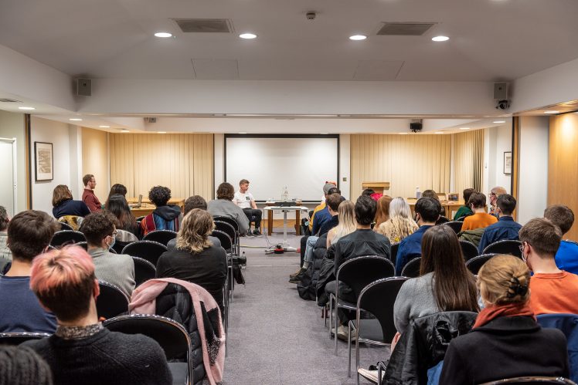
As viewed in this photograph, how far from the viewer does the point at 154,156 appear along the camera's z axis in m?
13.6

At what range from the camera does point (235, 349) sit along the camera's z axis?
4.40 m

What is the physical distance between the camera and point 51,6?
17.1 ft

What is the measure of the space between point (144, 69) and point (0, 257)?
15.3ft

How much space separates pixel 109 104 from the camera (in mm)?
8195

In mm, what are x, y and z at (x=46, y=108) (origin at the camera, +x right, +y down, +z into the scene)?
(-3515, -1222, 7695)

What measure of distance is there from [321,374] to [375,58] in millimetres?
4958

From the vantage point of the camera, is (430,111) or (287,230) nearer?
(430,111)

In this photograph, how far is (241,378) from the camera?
3.81 meters

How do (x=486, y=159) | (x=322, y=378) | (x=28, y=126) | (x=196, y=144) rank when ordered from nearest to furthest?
1. (x=322, y=378)
2. (x=28, y=126)
3. (x=486, y=159)
4. (x=196, y=144)

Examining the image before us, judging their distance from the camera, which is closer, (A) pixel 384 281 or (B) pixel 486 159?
(A) pixel 384 281

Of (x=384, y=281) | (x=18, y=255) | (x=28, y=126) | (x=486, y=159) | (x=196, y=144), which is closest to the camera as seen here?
(x=18, y=255)

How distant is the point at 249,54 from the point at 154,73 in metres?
1.61

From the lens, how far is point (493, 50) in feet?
23.1

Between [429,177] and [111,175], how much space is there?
8.23 metres

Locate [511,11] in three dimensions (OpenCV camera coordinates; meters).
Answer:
(2.31, -1.89, 5.52)

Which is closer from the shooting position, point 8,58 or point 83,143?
point 8,58

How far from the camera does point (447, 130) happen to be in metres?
12.4

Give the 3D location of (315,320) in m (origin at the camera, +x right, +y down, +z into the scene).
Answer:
(0.26, 1.27, 5.27)

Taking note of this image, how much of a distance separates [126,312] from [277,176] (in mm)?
10836

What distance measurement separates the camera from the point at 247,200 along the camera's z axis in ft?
39.2

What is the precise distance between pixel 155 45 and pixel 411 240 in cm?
466

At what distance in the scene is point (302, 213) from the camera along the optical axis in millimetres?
13555
